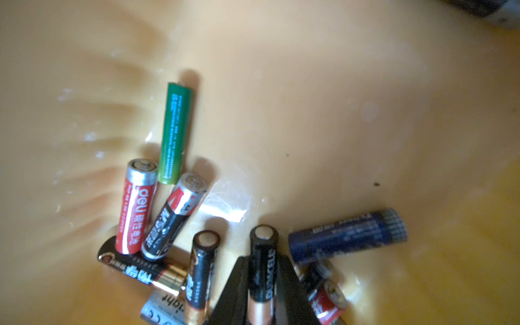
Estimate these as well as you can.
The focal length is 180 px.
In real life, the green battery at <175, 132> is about 4.2 centimeters long.
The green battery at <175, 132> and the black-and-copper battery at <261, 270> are 6.8 centimeters apart.
